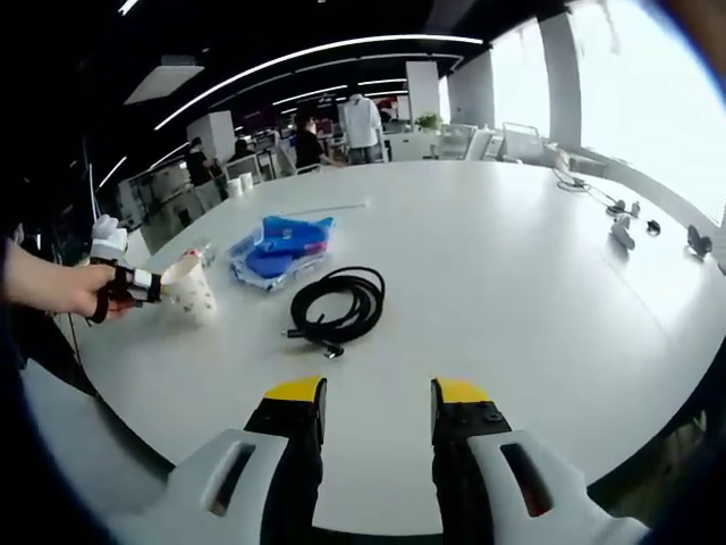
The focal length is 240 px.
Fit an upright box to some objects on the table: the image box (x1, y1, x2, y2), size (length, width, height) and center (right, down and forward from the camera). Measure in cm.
- coiled black cable: [286, 267, 386, 358], [12.3, 10.2, 1.8], [-3.1, 3.7, 26.5] cm

